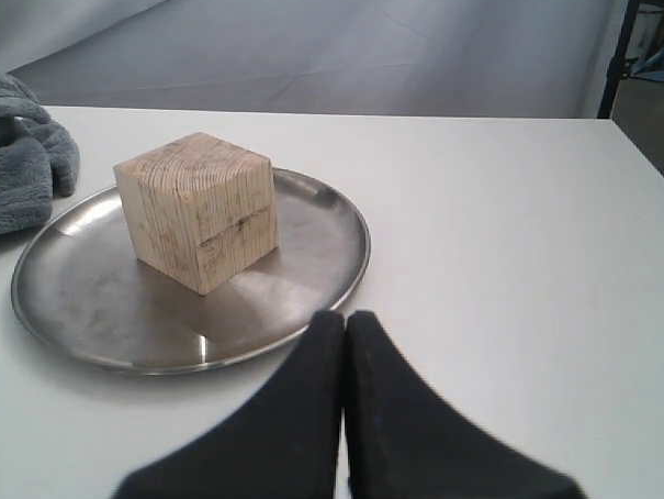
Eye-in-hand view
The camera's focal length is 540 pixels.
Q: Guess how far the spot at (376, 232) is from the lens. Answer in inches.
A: I'd say 18.2 in.
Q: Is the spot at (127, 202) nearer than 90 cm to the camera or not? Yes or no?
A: Yes.
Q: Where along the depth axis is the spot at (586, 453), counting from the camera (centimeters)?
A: Its depth is about 29.7 cm.
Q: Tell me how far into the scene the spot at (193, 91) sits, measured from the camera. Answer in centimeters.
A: Somewhere near 115.1 cm.
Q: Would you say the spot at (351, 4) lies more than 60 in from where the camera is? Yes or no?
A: No.
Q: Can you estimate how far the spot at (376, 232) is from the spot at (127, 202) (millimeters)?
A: I'd say 200 mm.
